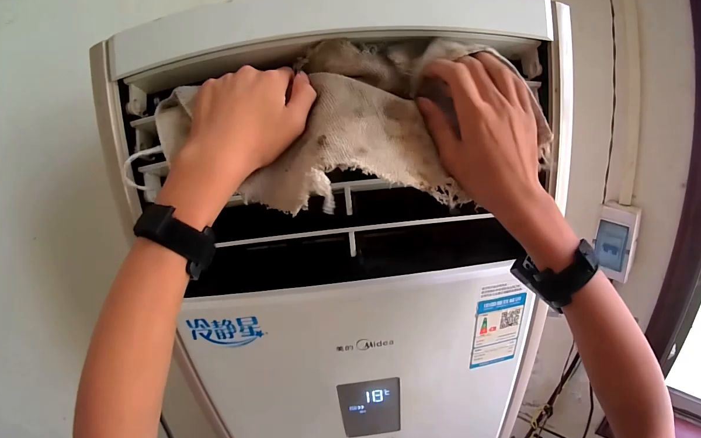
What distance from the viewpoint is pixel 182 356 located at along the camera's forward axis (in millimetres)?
380

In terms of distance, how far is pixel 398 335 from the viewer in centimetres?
37.9

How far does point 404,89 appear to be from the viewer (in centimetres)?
30.3

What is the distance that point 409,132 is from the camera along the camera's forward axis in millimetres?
292

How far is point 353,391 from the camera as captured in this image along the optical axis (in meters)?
0.404

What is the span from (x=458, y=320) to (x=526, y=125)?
22.2 centimetres

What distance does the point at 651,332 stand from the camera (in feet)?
1.622

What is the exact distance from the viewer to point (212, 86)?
27.1cm

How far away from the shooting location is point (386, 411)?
42.1 centimetres

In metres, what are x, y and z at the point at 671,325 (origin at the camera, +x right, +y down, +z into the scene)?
(0.623, 0.191, 0.460)

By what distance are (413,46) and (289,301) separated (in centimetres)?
27.5

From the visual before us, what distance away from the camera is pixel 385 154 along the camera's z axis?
0.913 feet

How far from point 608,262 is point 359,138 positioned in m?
0.522

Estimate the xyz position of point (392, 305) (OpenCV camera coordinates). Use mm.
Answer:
(43, 90, 364)

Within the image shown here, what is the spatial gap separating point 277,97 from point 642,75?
0.577 meters

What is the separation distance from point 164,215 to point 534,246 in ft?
0.887

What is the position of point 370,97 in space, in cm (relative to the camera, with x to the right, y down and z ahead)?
(1.7, -10.3, 29.0)

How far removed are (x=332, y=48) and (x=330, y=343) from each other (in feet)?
0.985
